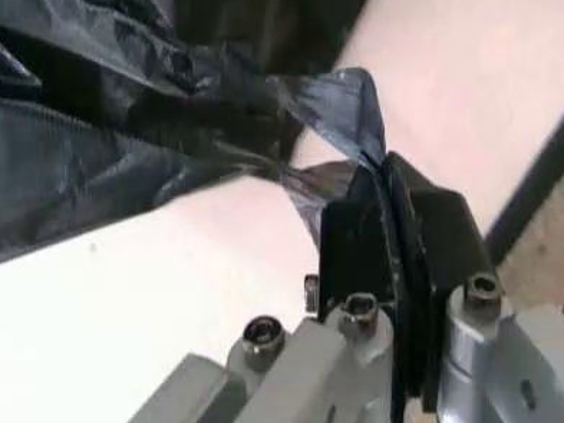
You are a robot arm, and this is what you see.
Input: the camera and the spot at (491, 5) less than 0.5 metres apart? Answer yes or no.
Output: Yes
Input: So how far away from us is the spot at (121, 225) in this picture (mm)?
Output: Looking through the camera, the spot at (121, 225) is about 402 millimetres away.
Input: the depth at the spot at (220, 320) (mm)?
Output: In camera coordinates, the spot at (220, 320) has a depth of 518 millimetres.
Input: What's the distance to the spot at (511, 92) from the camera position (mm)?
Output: The spot at (511, 92) sits 405 millimetres from the camera.
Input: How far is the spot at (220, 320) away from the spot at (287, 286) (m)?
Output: The 3D distance between the spot at (220, 320) and the spot at (287, 286) comes to 0.078 metres.
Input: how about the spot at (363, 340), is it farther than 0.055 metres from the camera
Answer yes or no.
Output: Yes
